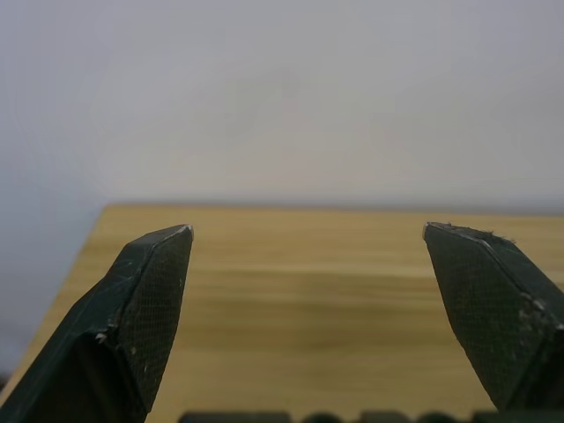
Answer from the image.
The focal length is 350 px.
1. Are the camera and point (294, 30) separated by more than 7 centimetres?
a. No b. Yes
b
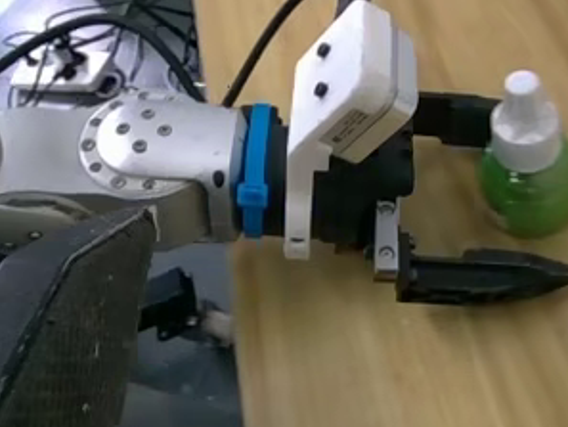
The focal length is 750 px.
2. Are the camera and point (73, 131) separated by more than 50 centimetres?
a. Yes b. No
b
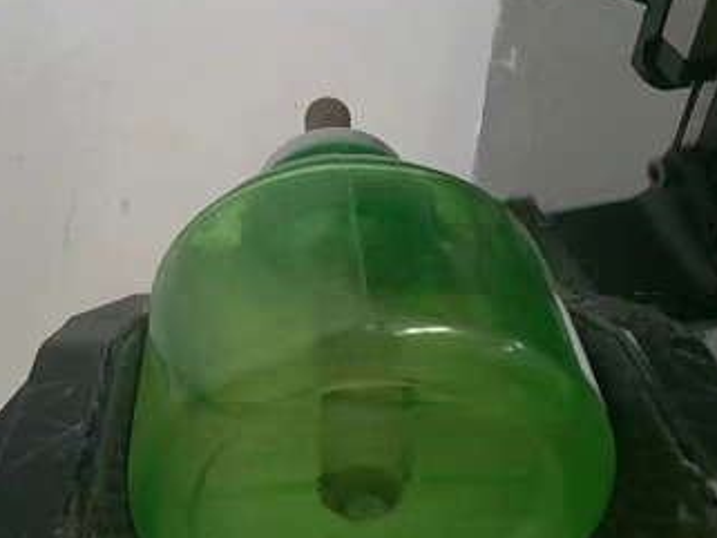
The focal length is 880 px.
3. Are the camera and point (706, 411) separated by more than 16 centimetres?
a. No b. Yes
a
